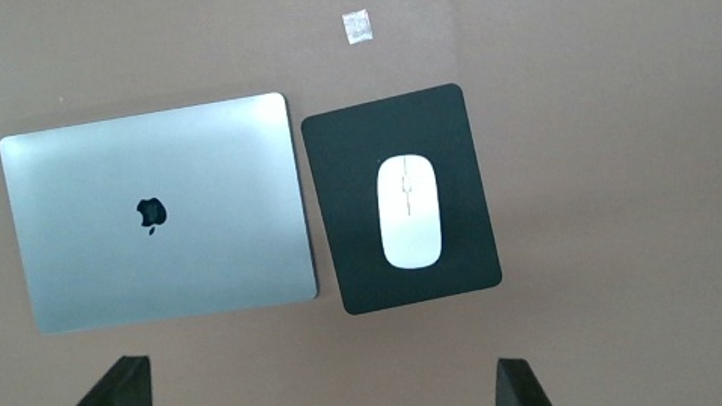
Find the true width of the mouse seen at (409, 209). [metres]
Around 0.059 metres
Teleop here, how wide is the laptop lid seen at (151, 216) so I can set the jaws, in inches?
Around 8.2 inches
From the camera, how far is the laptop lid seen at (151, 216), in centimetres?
Around 59.3 centimetres
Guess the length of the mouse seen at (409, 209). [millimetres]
Around 112 millimetres
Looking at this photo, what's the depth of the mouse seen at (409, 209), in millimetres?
Around 570 millimetres
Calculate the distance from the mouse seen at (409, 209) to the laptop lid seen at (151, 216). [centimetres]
Around 26.1 centimetres
